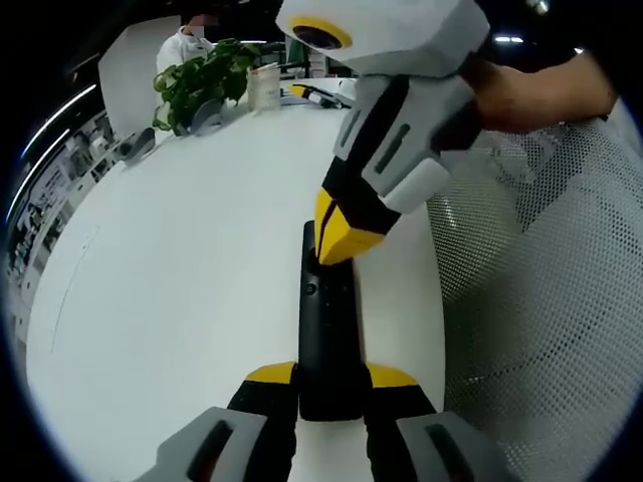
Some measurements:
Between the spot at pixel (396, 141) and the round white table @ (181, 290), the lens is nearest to the spot at pixel (396, 141).
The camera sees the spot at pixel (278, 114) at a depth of 16 inches.
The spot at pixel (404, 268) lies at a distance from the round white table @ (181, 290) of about 8 inches.
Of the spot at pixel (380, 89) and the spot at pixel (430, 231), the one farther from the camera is the spot at pixel (430, 231).
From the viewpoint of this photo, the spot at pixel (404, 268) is 7 inches away.
